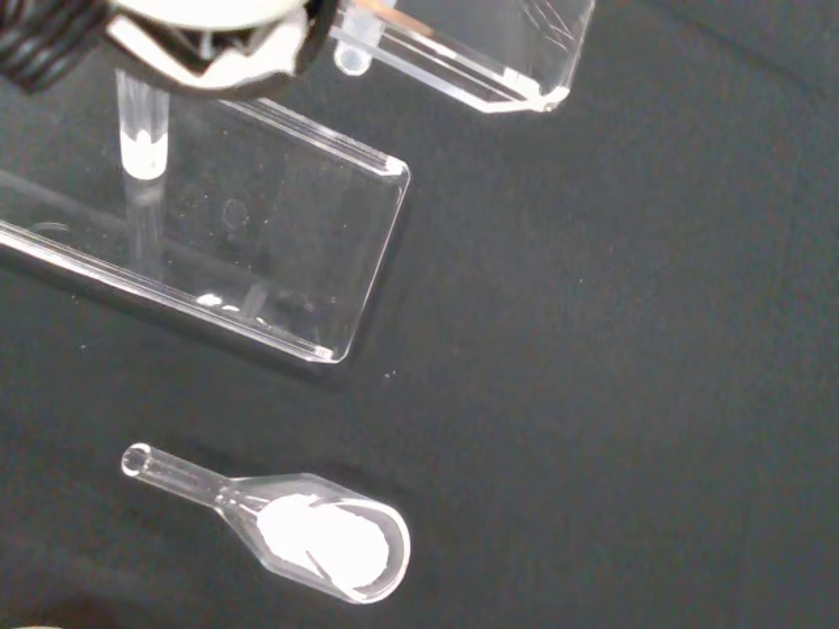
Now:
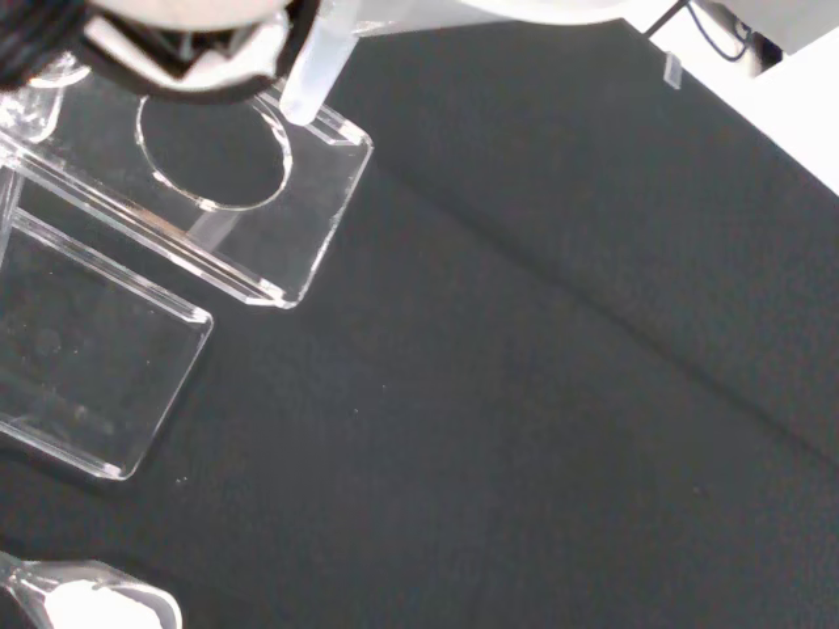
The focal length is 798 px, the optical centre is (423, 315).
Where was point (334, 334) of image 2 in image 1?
[555, 175]
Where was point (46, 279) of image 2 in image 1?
[221, 140]
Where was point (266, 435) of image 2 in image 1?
[487, 303]
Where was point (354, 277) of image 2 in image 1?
[572, 100]
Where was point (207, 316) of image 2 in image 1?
[403, 166]
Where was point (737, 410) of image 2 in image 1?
out of view
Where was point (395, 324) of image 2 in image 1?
[628, 154]
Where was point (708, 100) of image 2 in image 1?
out of view
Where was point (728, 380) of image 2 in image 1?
out of view
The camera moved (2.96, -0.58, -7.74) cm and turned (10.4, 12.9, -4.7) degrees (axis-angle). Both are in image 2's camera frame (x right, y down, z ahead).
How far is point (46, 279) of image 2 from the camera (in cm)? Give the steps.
Same point in image 1: (221, 140)
Lens distortion: small
Corrected for the turn = (221, 140) rotated by (-10.4, -12.9, 4.7) degrees = (33, 255)
Parallax in y = 255 - 279 = -24 px
Pixels from centre = 255 - 315 = -60 px
Depth = (focal length * move down - pixels from centre * move ahead) / parallax = (798 * (-0.58) - (-60) * (-7.74)) / (-24) = (-462.84 - 464.4) / (-24) = -927.24 / (-24) = 38.6 cm
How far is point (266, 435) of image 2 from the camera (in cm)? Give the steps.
Same point in image 1: (487, 303)
Lens distortion: small
Corrected for the turn = (487, 303) rotated by (-10.4, -12.9, 4.7) degrees = (300, 448)
Parallax in x = 300 - 266 = 34 px
Pixels from centre = 300 - 423 = -123 px
Depth = (focal length * move right - pixels from centre * move ahead) / parallax = (798 * 2.96 - (-123) * (-7.74)) / 34 = (2362.08 - 952.02) / 34 = 1410.06 / 34 = 41.5 cm
